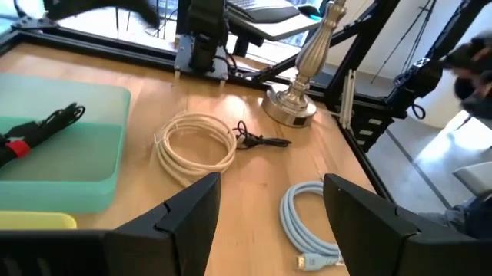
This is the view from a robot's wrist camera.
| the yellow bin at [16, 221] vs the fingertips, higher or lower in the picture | Lower |
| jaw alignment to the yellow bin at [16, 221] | Left by 8.4 inches; down by 3.4 inches |
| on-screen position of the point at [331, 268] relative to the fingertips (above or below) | Below |
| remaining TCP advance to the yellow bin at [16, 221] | 3.2 inches |
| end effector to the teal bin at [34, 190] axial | 4.4 inches |
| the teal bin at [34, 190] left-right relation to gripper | Left |
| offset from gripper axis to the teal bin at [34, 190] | Left by 8.6 inches; down by 2.9 inches |
